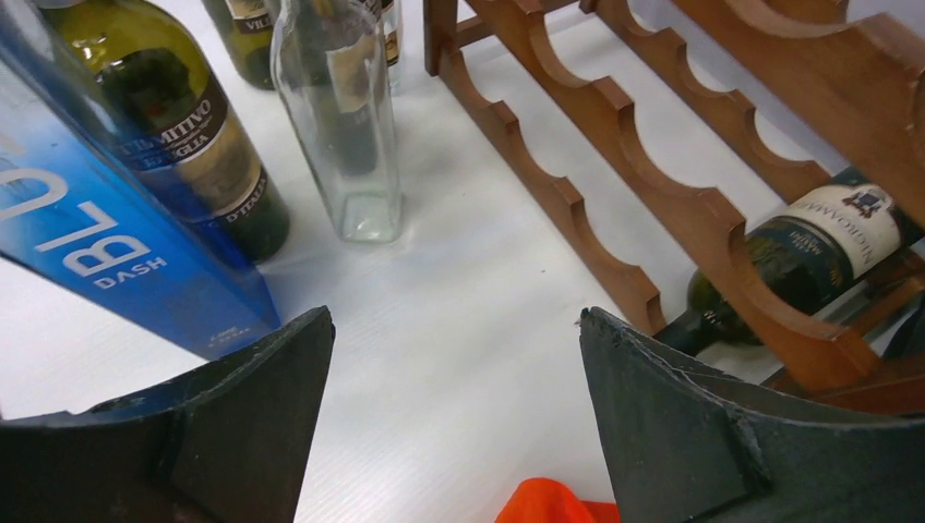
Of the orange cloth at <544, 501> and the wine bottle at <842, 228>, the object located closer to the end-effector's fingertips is the orange cloth.
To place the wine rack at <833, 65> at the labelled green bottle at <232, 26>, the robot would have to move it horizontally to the left in the image.
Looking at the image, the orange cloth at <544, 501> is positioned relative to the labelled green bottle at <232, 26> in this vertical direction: down.
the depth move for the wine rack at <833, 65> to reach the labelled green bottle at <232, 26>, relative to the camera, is farther
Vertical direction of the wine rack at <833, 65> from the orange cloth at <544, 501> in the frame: up
